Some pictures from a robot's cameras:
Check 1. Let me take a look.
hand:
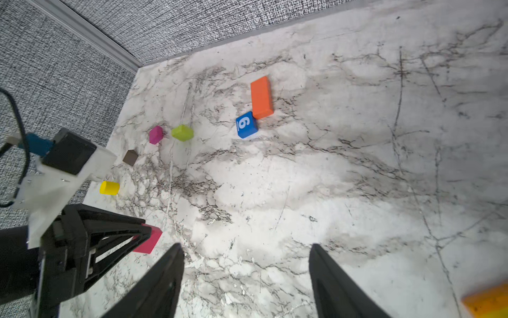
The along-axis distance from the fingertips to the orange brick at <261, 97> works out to 0.220 meters.
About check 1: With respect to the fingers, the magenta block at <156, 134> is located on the left.
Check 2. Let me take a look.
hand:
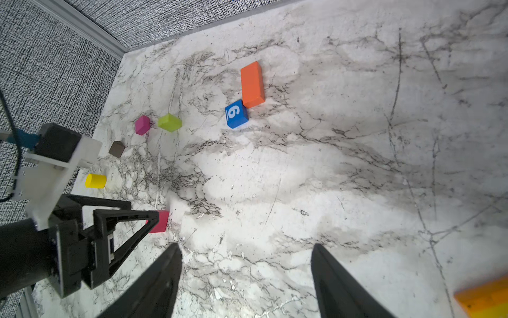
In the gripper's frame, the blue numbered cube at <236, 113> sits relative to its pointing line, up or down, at 0.019 meters up.
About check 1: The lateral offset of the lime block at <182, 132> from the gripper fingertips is 0.119 meters to the left.
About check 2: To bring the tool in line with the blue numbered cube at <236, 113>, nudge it left.
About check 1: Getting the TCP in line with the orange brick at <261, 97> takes 0.026 meters to the right and 0.035 meters up.
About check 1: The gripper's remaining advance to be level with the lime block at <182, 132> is 0.258 meters.
